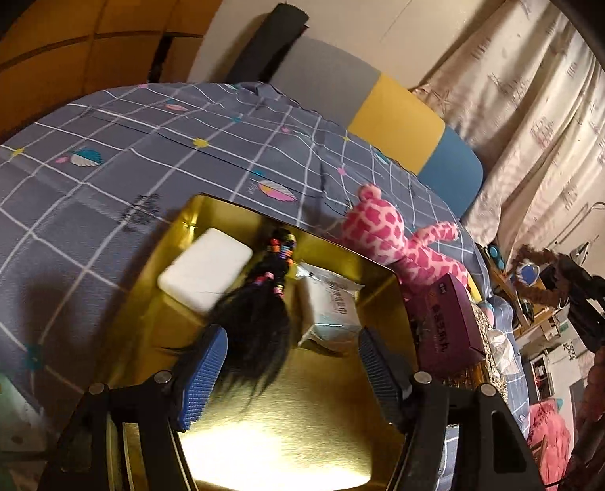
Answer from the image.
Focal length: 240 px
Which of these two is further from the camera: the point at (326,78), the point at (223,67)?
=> point at (223,67)
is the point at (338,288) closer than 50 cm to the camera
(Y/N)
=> Y
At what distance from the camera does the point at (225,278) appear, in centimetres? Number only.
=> 22.3
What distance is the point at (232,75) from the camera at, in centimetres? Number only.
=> 87.6
